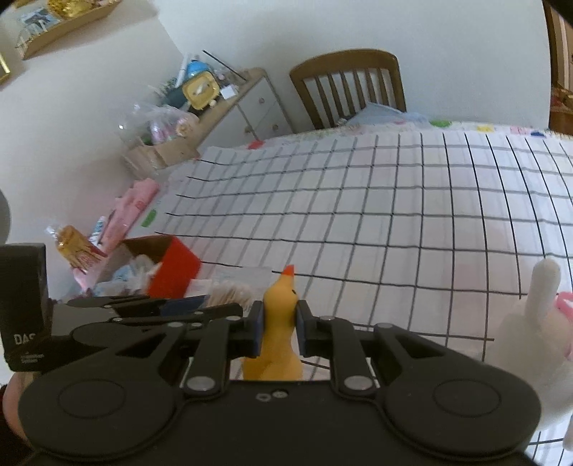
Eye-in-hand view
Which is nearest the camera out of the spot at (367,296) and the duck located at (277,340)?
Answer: The duck located at (277,340).
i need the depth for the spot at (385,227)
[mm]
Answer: Approx. 294 mm.
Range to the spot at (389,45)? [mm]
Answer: Approx. 741 mm.
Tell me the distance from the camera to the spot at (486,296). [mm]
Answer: Approx. 192 mm.
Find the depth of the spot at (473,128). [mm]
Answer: Approx. 321 mm.
